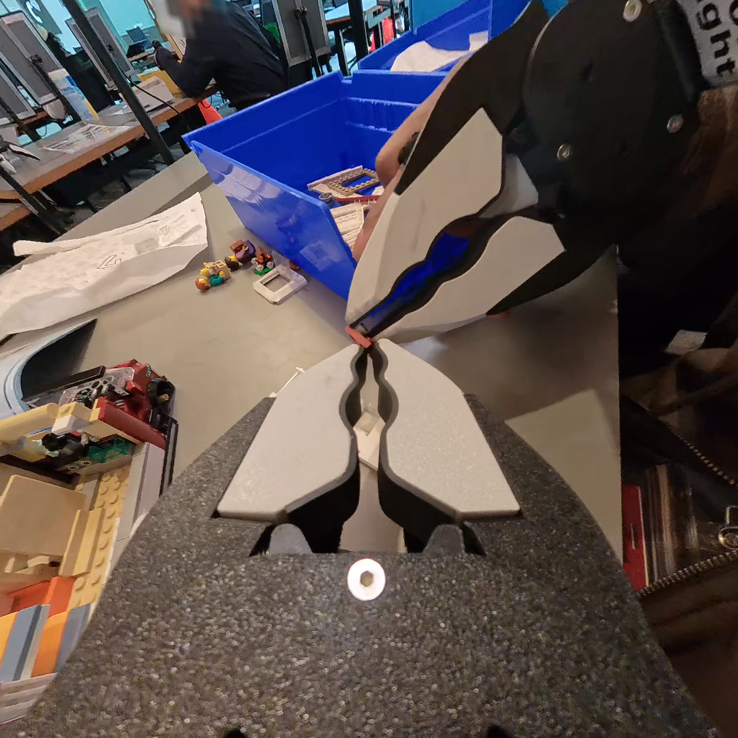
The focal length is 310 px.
1. What's the distance to the brick model at pixel <80, 419> from the camera position?
A) 87 millimetres
B) 312 millimetres
C) 165 millimetres
D) 590 millimetres
C)
2. For this image, is the paper sheet at pixel <100, 255> less than 800 millimetres away from the camera?
A) No
B) Yes
B)
3. How far away does the spot at <353, 218> sit from the point where this was shot?
A) 160 millimetres
B) 73 millimetres
C) 351 millimetres
C)
4. Compare the depth of the spot at <563, 637> and the spot at <72, 97>; which is closer to the camera?
A) the spot at <563, 637>
B) the spot at <72, 97>
A)
5. Need the camera-distance difference: the spot at <122, 179> minus the spot at <507, 378>.
A) 1256 millimetres
B) 1885 millimetres
B)
6. depth of the spot at <141, 644>
A) 110 millimetres
B) 43 millimetres
C) 69 millimetres
D) 27 millimetres
B)
7. Depth estimate for the spot at <412, 286>, please.
A) 203 millimetres
B) 335 millimetres
C) 553 millimetres
D) 913 millimetres
A)
